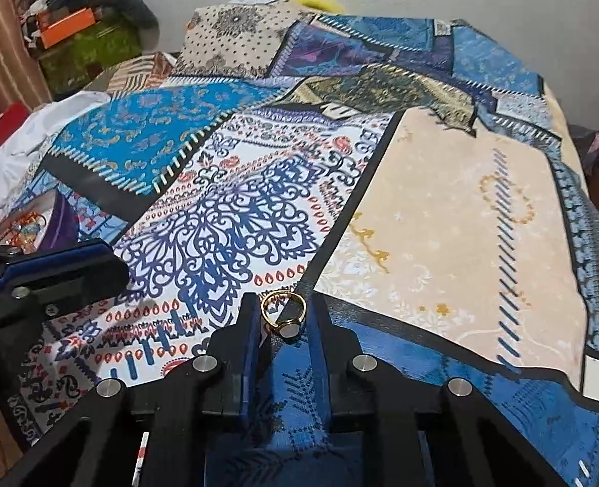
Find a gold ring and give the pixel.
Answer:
(282, 313)

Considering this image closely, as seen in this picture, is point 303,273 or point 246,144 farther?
point 246,144

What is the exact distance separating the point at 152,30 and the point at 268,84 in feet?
4.92

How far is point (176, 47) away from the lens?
1.37 metres

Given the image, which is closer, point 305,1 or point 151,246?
point 151,246

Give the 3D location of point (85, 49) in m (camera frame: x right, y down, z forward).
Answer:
(-0.988, -0.901, 0.995)

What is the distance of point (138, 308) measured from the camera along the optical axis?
0.431ft

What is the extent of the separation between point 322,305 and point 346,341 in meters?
0.02

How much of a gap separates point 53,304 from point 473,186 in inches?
9.91

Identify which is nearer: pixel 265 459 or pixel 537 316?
pixel 265 459

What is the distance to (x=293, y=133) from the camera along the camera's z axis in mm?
263

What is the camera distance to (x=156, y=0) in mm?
1134

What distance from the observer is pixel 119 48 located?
46.75 inches

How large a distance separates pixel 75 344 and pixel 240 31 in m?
0.58

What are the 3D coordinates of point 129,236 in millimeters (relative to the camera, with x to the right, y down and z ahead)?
(-127, -4, 211)

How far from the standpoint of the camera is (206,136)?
0.27 meters

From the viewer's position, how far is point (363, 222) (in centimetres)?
16.1

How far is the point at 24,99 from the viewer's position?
1058mm
